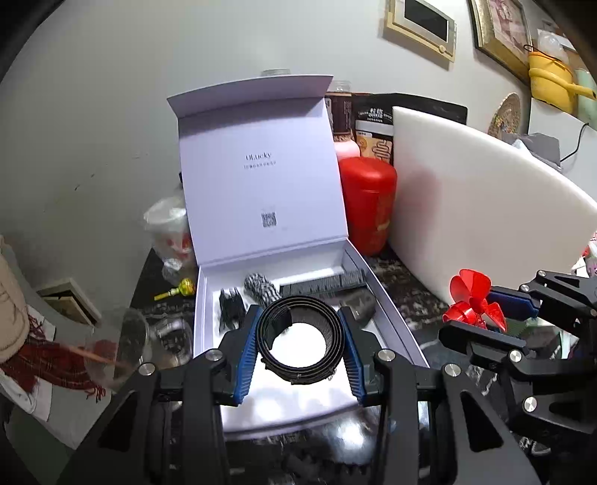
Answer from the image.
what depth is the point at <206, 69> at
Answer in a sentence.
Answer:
The distance between the lens and the point at <206, 69> is 31.8 cm.
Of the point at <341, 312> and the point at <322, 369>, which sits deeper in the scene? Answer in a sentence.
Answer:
Of the point at <341, 312> and the point at <322, 369>, the one with the larger depth is the point at <341, 312>.
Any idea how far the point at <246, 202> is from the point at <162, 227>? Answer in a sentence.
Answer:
From the point at <246, 202> to the point at <162, 227> it is 12.6 cm.
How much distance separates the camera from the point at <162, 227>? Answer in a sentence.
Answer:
The point at <162, 227> sits 28.1 cm from the camera.
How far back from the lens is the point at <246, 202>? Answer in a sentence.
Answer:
Measured from the camera, the point at <246, 202> is 30.3 cm away.
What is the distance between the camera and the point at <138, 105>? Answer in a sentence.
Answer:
The point at <138, 105> sits 31.8 cm from the camera.
